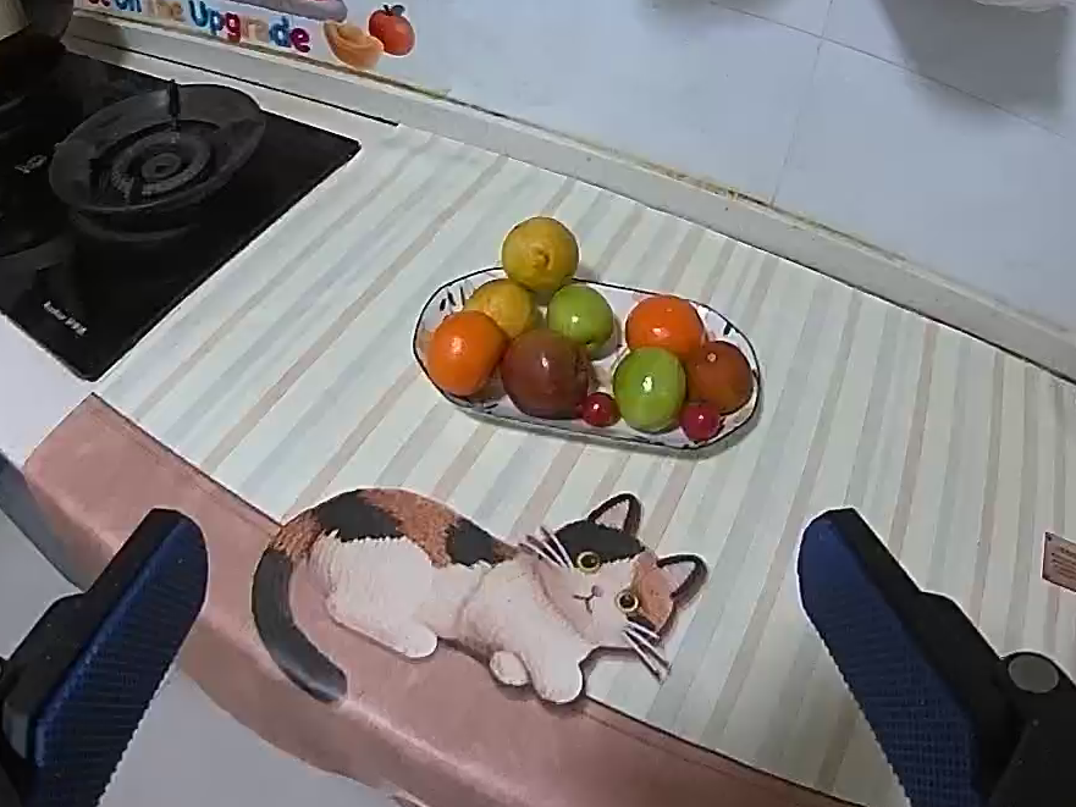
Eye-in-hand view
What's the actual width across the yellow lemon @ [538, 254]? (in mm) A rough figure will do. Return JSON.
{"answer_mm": 61}

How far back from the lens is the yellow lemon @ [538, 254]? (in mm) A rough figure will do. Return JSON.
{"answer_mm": 594}

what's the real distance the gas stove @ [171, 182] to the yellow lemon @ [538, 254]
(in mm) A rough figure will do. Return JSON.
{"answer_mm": 413}

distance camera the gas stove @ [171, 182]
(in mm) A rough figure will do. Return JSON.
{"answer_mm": 735}

